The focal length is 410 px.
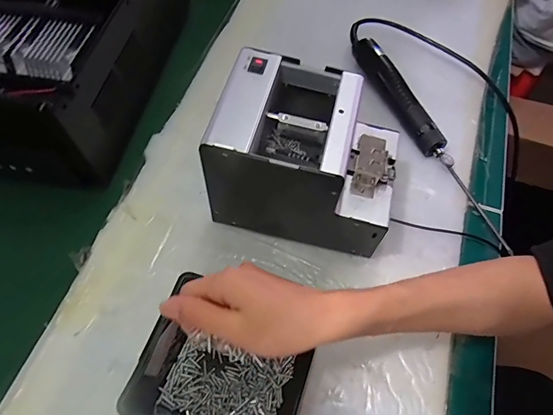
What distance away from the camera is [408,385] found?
383mm

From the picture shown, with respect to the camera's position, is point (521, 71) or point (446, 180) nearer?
point (446, 180)

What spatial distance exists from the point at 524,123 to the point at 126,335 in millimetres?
1181

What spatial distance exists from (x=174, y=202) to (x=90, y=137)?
0.109 meters

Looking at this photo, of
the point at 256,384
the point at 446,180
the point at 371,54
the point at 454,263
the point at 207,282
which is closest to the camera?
the point at 207,282

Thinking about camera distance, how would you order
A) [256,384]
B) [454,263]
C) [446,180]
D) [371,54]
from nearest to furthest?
1. [256,384]
2. [454,263]
3. [446,180]
4. [371,54]

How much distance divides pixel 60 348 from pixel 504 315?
0.399m

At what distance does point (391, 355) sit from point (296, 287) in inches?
6.40

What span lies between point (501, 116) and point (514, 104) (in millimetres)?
627

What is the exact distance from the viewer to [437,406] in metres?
0.375

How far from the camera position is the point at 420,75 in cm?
58.0

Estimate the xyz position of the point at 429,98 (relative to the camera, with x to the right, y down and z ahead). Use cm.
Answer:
(22.7, -16.1, 58.4)

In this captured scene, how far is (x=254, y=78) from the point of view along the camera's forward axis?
1.235 ft

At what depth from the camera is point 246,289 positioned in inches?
11.41

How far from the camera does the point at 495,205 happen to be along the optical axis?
0.491 meters

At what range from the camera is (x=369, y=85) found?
1.892ft

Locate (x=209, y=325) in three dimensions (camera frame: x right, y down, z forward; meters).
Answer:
(-0.046, 0.082, 0.286)

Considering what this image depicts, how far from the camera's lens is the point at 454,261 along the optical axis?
0.444m

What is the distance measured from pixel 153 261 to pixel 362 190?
0.232 metres

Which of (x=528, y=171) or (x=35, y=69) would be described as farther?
(x=528, y=171)

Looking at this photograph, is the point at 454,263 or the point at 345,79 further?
the point at 454,263

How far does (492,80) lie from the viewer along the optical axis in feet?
1.905

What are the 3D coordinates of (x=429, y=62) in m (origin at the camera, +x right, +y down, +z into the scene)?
(0.228, -0.215, 0.586)
